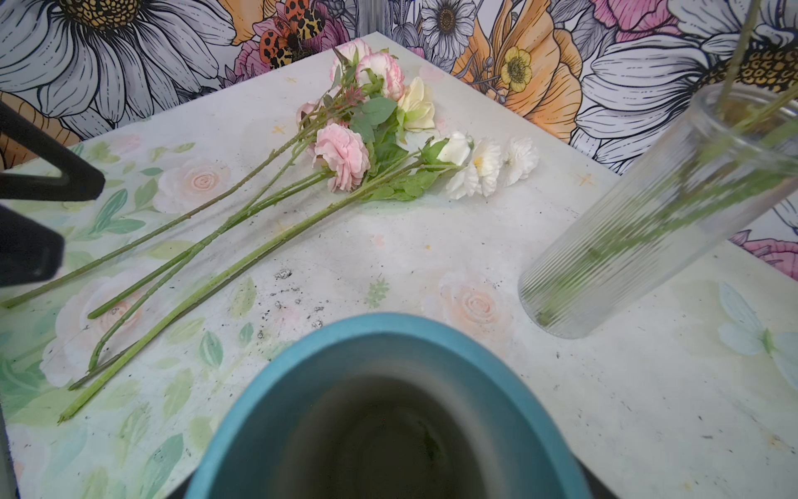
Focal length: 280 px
Nudging the vase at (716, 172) sideways with fingers on its right side in the camera's view: toward the gripper or away from the gripper? -> Toward the gripper.
Dragging the vase to the left in the image: toward the centre or away from the centre? -> Toward the centre.
